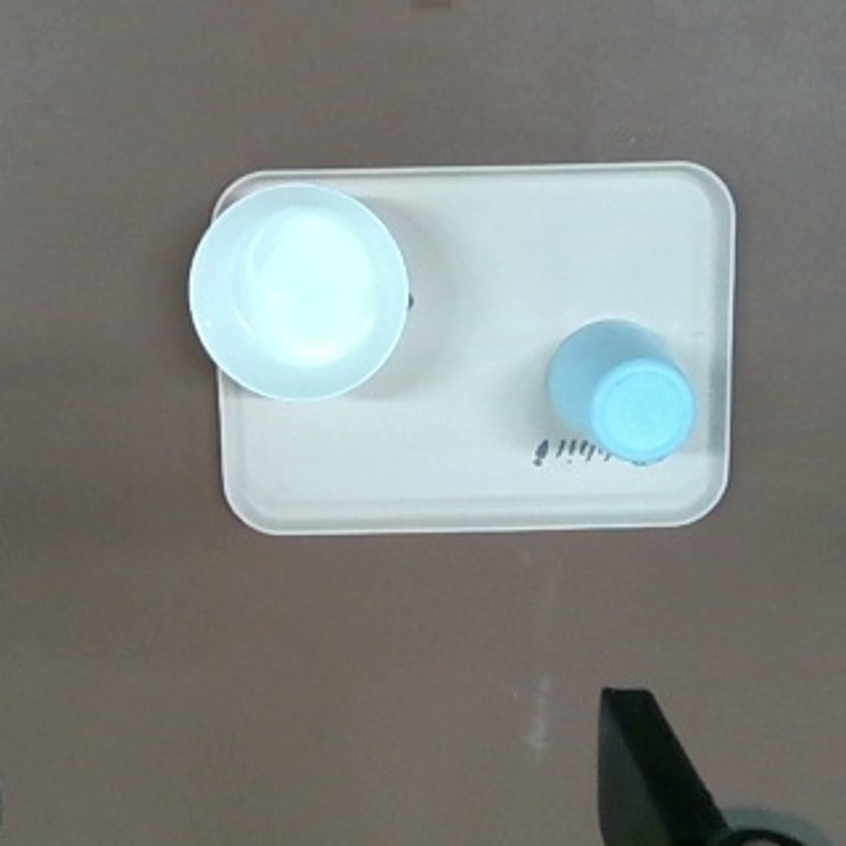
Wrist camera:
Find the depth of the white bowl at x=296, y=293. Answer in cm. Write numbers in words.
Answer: Fifty-nine centimetres
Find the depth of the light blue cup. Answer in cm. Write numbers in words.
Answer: Fifty-two centimetres
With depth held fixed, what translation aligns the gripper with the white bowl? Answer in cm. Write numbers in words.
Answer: Three centimetres left; four centimetres up
